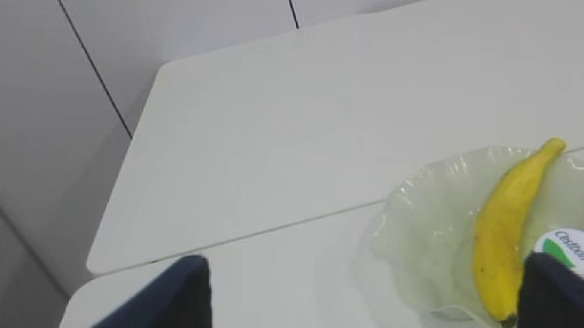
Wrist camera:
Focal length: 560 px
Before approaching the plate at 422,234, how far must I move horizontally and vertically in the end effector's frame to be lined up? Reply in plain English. Aligning the claw with the plate at 422,234 in the gripper's own frame takes 61 mm to the right and 196 mm down.
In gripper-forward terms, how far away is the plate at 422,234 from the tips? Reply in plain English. Ignoring sideways offset, the plate at 422,234 is ahead of the fingertips along the approach axis by 364 mm.
